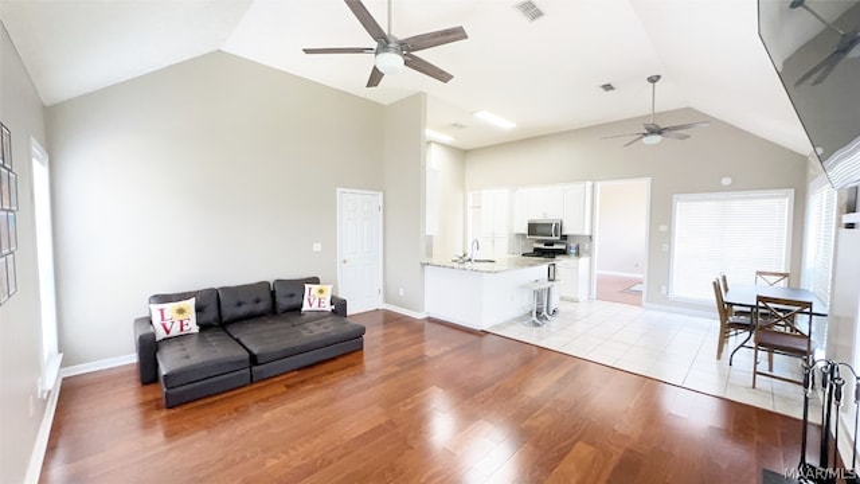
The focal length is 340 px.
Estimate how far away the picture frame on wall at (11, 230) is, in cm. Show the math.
Edges: (9, 212), (11, 252)
True size ~ 23.8 cm
Apparent size = sqrt((11 - 9)**2 + (252 - 212)**2) = 40 px
Distance = focal length * true size / apparent size = 340 * 23.8 / 40 = 202.3 cm
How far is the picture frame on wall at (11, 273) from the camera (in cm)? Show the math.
Edges: (9, 254), (12, 295)
True size ~ 23.6 cm
Apparent size = sqrt((12 - 9)**2 + (295 - 254)**2) = 41 px
Distance = focal length * true size / apparent size = 340 * 23.6 / 41 = 195.7 cm
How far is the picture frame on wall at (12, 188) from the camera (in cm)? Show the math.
Edges: (10, 170), (11, 210)
True size ~ 24.5 cm
Apparent size = sqrt((11 - 10)**2 + (210 - 170)**2) = 40 px
Distance = focal length * true size / apparent size = 340 * 24.5 / 40 = 208.2 cm
